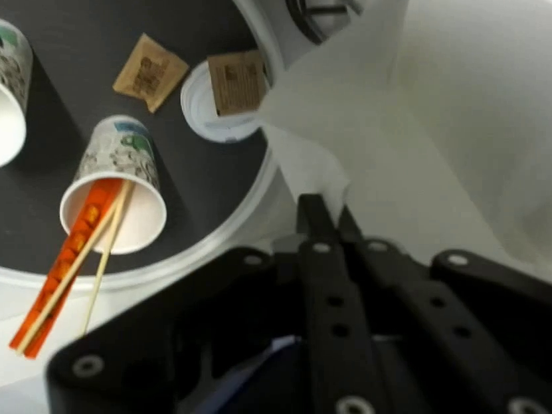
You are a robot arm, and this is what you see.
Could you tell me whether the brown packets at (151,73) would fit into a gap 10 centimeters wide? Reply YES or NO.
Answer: YES
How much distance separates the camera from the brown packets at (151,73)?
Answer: 45.8 centimeters
